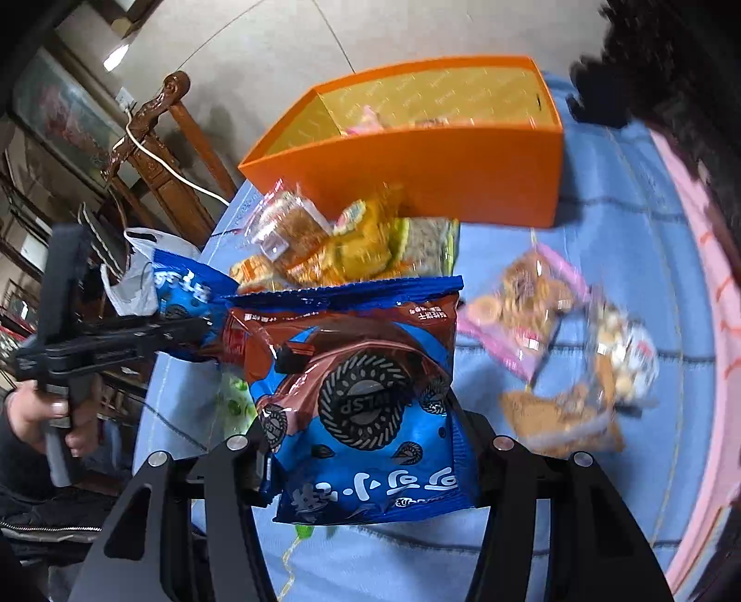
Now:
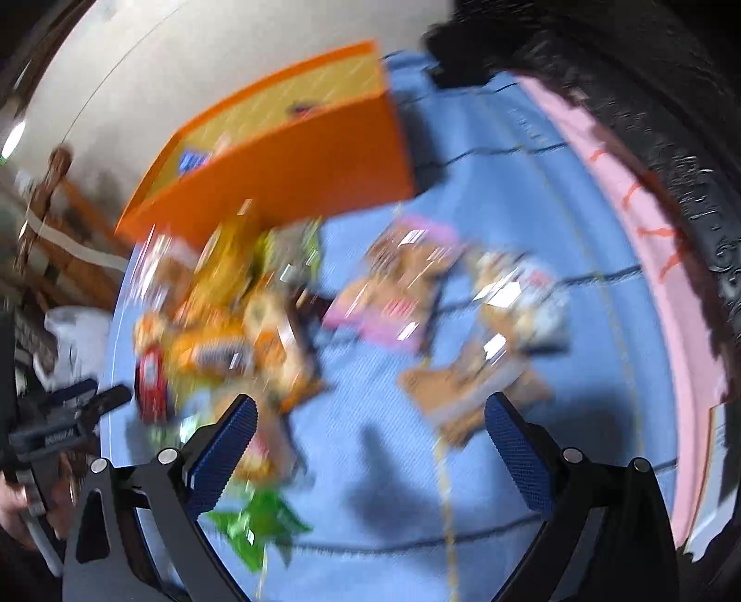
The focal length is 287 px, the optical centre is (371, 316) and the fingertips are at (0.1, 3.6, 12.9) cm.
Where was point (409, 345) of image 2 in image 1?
[523, 369]
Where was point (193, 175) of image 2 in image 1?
[336, 140]
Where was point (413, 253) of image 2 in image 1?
[546, 285]
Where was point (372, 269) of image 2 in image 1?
[507, 289]
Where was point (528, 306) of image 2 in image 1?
[634, 369]
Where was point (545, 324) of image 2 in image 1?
[640, 389]
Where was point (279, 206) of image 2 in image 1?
[421, 197]
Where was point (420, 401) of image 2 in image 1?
[522, 424]
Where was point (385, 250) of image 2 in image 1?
[523, 275]
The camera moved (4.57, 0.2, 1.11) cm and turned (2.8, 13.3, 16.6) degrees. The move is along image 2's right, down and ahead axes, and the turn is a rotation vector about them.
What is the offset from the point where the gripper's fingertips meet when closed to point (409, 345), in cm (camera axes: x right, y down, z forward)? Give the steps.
In image 1: (523, 369)
Lens distortion: too large to triangulate
Depth ≈ 18.1 cm
Right of the camera = (x − centre x) × depth / focal length = (409 − 371) × 18.1 / 287 = 2.4 cm
Down from the camera = (y − centre y) × depth / focal length = (345 − 316) × 18.1 / 287 = 1.8 cm
Offset = (right, down, depth) − fingertips = (2.4, 1.8, 18.1) − (0.1, 3.6, 12.9) = (2.3, -1.8, 5.2) cm
Between the fingers? no
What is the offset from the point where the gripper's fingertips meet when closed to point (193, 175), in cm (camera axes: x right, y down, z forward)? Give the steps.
In image 1: (336, 140)
Lens distortion: too large to triangulate
Depth ≈ 19.4 cm
Right of the camera ≈ -15.7 cm
Down from the camera ≈ -12.5 cm
Offset = (right, down, depth) − fingertips = (-15.7, -12.5, 19.4) − (0.1, 3.6, 12.9) = (-15.8, -16.1, 6.5) cm
Between the fingers? no
